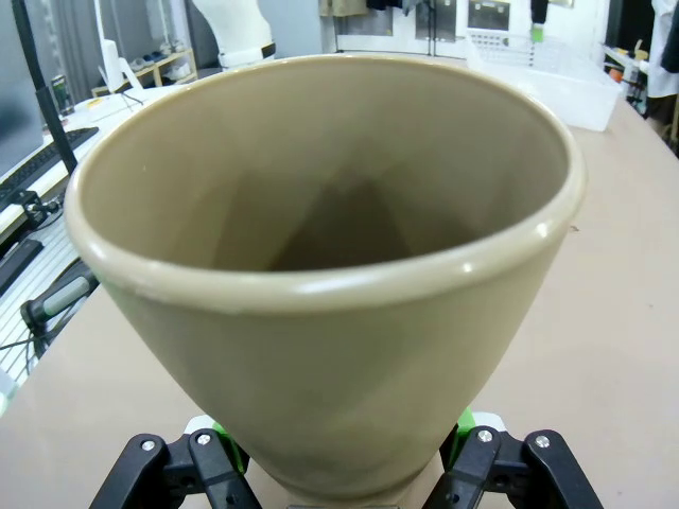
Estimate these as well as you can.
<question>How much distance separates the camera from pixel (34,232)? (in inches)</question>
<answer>approximately 23.3in</answer>
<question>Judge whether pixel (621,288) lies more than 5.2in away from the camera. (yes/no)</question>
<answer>yes</answer>
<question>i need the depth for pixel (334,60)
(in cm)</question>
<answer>approximately 9.8cm</answer>
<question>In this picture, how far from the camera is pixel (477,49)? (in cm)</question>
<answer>approximately 63.9cm</answer>
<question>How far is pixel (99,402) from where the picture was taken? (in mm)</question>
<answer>approximately 191mm</answer>
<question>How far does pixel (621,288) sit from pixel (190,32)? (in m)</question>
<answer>approximately 4.776m</answer>
